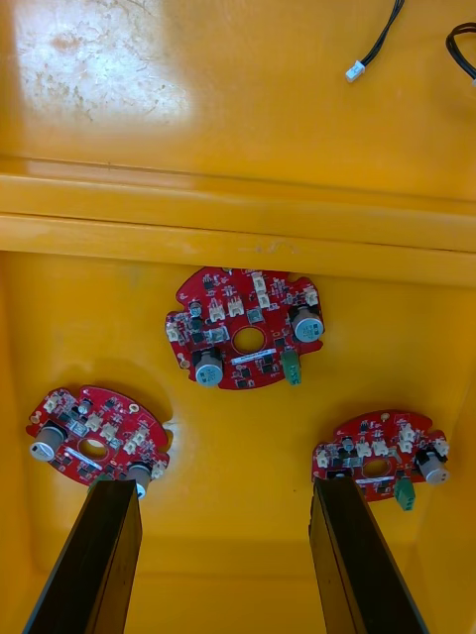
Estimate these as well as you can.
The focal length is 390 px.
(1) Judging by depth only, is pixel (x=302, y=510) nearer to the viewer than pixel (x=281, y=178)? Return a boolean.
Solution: False
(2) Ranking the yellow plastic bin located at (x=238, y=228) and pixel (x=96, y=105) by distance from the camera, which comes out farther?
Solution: Pixel (x=96, y=105).
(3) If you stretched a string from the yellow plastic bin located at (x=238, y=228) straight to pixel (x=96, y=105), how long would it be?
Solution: 11.0 cm.
